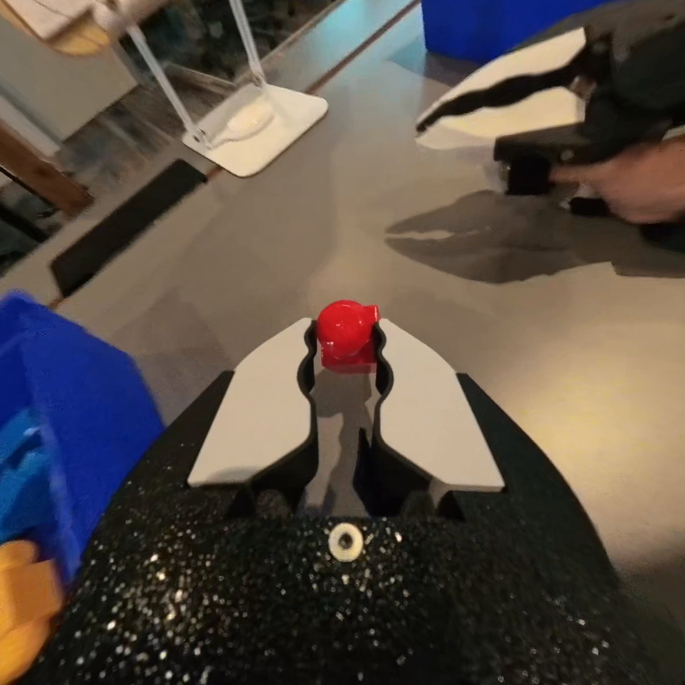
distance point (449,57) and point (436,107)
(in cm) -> About 29.8 centimeters apart.
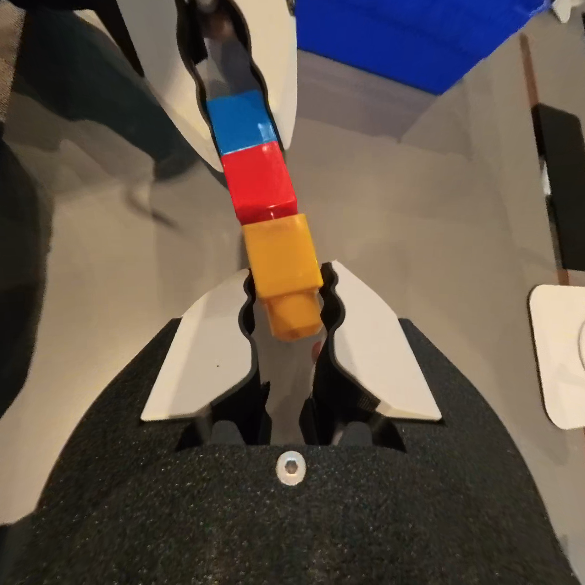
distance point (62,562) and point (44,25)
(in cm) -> About 33.8 centimeters apart.
